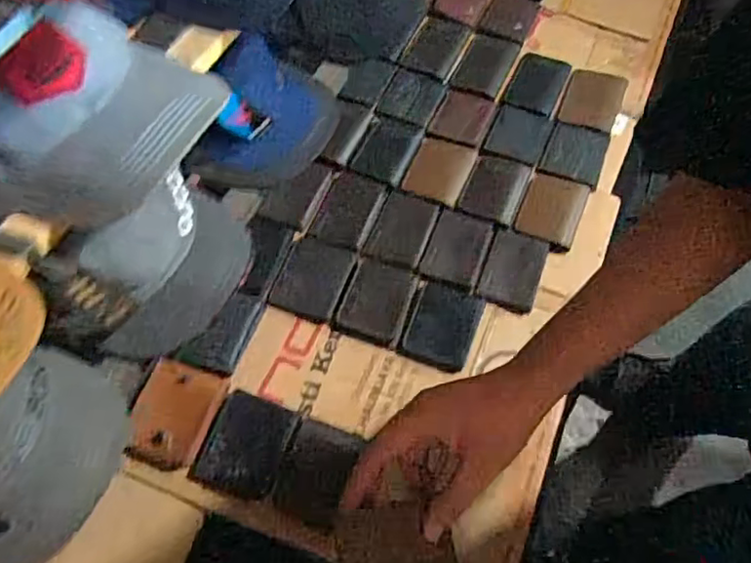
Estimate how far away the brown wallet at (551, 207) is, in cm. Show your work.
Opposite edges: (564, 179), (539, 241)
Physical span ≈ 10.4 cm
Span in pixels = √((564 − 539)² + (241 − 179)²) = 67 px
Focal length ≈ 600 px
Depth = focal length × physical span / span in pixels = 600 × 10.4 / 67 = 93.1 cm
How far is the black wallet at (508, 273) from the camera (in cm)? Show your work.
Opposite edges: (525, 236), (500, 308)
Physical span ≈ 11.2 cm
Span in pixels = √((525 − 500)² + (308 − 236)²) = 76 px
Depth = focal length × physical span / span in pixels = 600 × 11.2 / 76 = 88.4 cm
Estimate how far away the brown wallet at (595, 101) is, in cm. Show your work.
Opposite edges: (563, 93), (622, 107)
Physical span ≈ 10.6 cm
Span in pixels = √((622 − 563)² + (107 − 93)²) = 61 px
Depth = focal length × physical span / span in pixels = 600 × 10.6 / 61 = 104.3 cm
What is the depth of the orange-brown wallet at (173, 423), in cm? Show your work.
Opposite edges: (195, 368), (145, 465)
Physical span ≈ 13.5 cm
Span in pixels = √((195 − 145)² + (465 − 368)²) = 109 px
Depth = focal length × physical span / span in pixels = 600 × 13.5 / 109 = 74.3 cm
